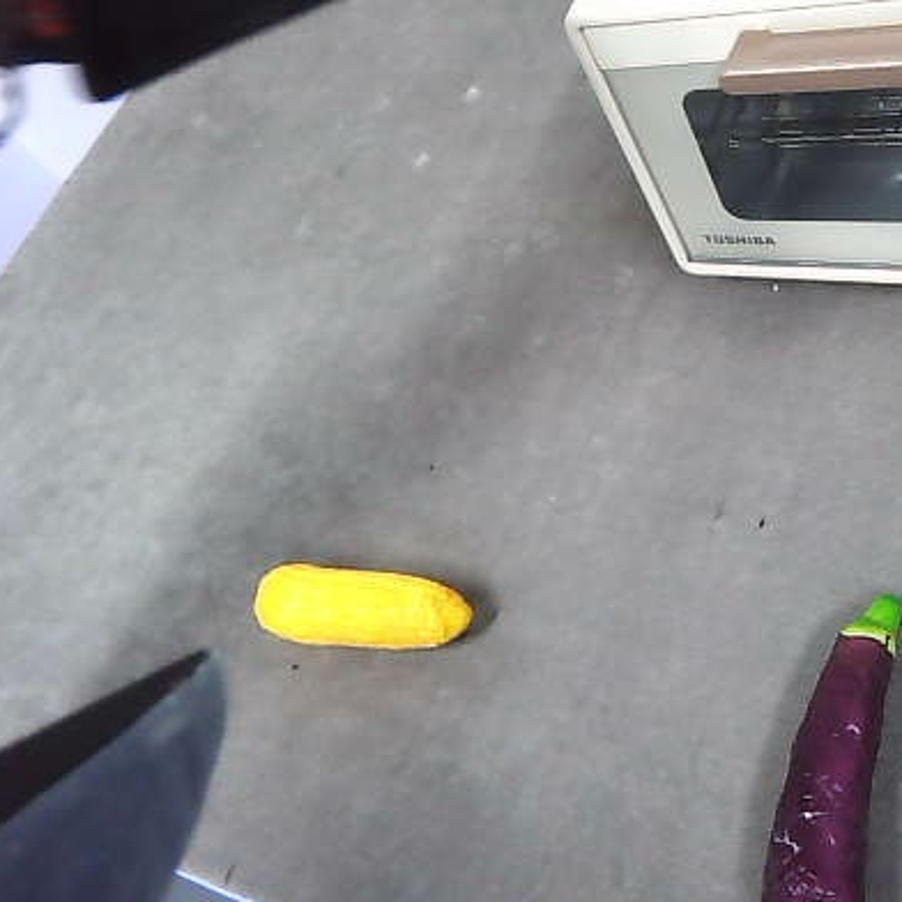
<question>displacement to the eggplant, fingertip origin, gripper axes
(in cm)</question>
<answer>9.5 cm right, 20.2 cm down and 22.2 cm forward to get there.</answer>
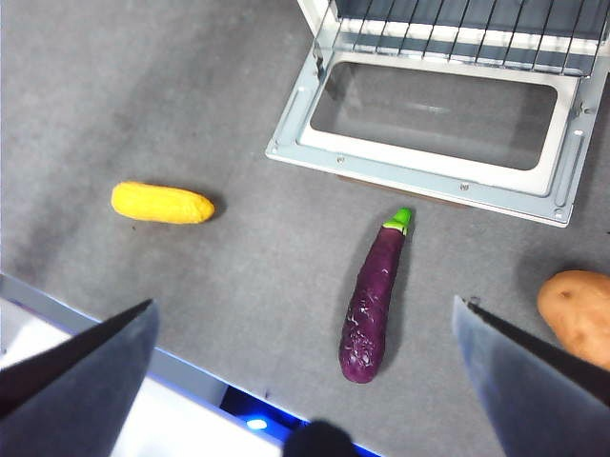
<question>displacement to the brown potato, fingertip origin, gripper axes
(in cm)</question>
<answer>19.7 cm right, 10.6 cm down and 16.2 cm forward to get there.</answer>
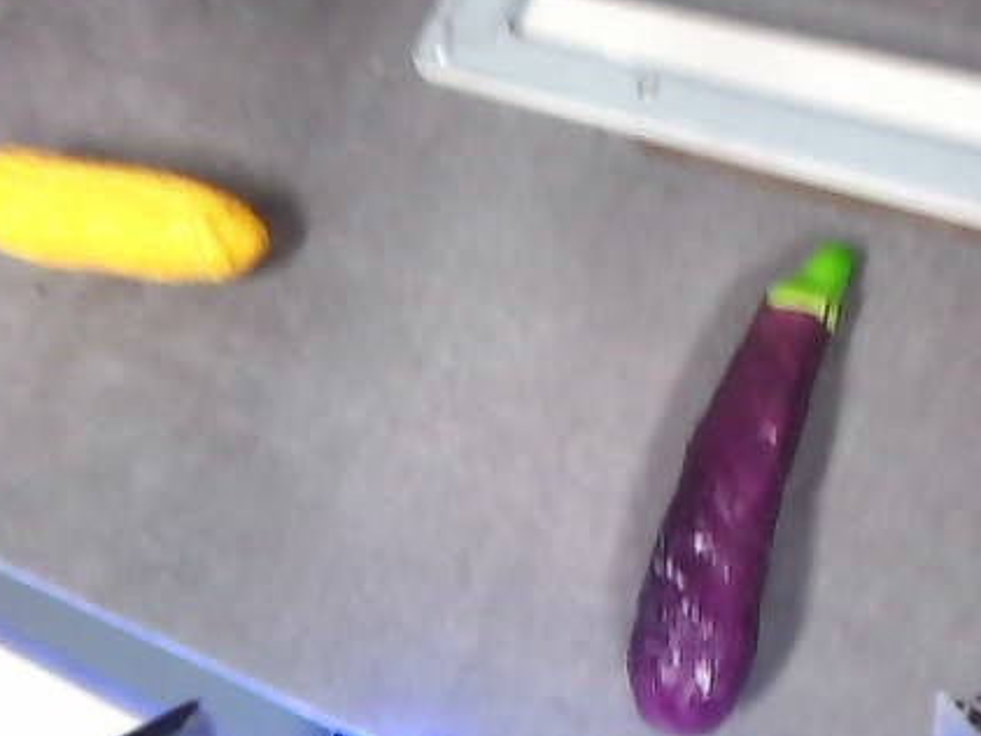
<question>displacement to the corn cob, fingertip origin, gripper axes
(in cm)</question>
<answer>17.7 cm left, 3.8 cm up and 29.7 cm forward to get there.</answer>
